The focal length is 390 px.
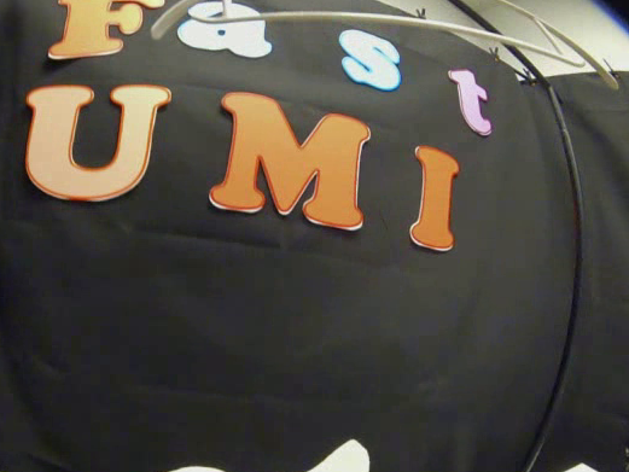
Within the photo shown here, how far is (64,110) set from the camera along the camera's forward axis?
676 mm

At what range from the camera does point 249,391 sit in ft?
2.683

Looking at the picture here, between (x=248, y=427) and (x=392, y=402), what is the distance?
1.270ft

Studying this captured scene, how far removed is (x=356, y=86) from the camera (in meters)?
0.936

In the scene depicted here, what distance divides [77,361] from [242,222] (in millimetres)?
502

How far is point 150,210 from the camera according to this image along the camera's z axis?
2.408 ft

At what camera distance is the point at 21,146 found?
0.642 metres

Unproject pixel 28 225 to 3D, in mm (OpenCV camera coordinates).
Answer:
(-590, -54, 656)

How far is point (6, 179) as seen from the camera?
642 millimetres

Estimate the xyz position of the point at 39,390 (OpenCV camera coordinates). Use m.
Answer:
(-0.612, 0.393, 0.644)

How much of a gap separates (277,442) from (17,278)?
78.5 centimetres

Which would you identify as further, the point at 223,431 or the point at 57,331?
the point at 223,431

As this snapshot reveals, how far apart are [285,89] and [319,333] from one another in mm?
641

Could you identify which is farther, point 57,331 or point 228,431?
point 228,431

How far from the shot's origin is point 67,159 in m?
0.679

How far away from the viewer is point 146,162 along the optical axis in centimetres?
73.5
